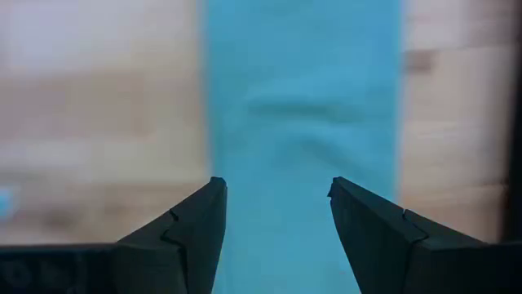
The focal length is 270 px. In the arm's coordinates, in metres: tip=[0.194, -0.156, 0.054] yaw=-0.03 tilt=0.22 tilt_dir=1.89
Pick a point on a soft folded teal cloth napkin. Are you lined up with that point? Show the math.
Soft folded teal cloth napkin: at (302, 122)
Where the gripper would land: (284, 161)
Gap right in the picture ≈ 0.010 m
Gap up in the picture ≈ 0.024 m
Picture right, in the arm's axes = (cos(yaw), sin(yaw)) = (cos(-0.03), sin(-0.03)) = (1.000, -0.030)
Picture up, in the arm's axes = (-sin(yaw), cos(yaw)) = (0.030, 1.000)
Move = gap right · picture right + gap up · picture up = 0.010 · (1.000, -0.030) + 0.024 · (0.030, 1.000) = (0.011, 0.024) m
Target = tip + move = (0.194, -0.156) + (0.011, 0.024) = (0.205, -0.132) m
Distance to move = √(0.011² + 0.024²) = 0.026 m
Lined up (within 0.02 m)? 0.026 ≥ 0.02, so no
